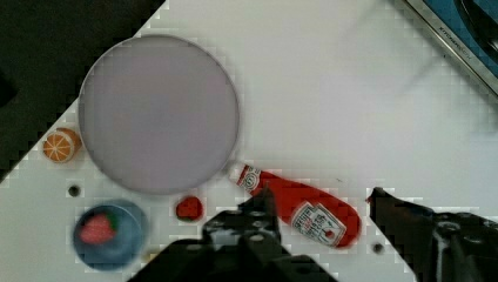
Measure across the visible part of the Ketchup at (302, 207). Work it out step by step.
Physical size ≈ 21.5 cm
Opposite edges: (230, 171), (357, 235)
Size in the image = √((357 − 230)² + (235 − 171)²) = 142 px
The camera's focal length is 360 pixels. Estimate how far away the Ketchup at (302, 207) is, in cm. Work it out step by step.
Distance = focal length × physical size ÷ size in the image = 360 × 21.5 ÷ 142 = 54.5 cm
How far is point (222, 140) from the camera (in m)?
0.576
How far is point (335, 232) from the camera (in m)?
0.538
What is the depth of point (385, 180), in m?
0.582
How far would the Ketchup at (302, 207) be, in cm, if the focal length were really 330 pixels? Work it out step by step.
Distance = focal length × physical size ÷ size in the image = 330 × 21.5 ÷ 142 = 50.0 cm
